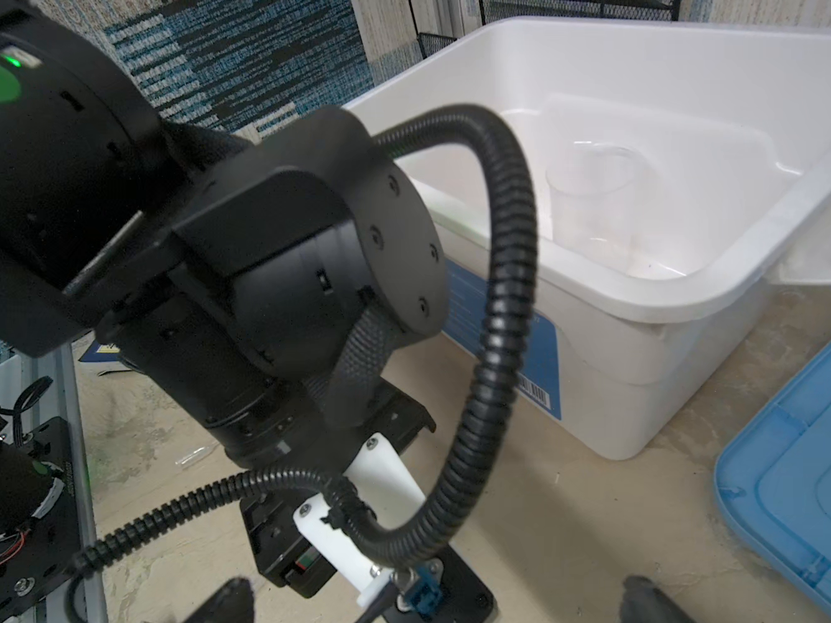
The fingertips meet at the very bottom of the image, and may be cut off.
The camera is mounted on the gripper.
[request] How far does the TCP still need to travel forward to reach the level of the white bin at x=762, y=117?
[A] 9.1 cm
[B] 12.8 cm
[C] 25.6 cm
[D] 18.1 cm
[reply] [C] 25.6 cm
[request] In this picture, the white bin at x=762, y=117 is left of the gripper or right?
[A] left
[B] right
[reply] [B] right
